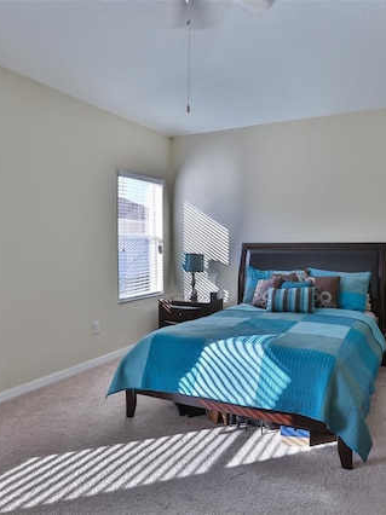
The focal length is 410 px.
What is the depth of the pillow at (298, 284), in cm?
384.0
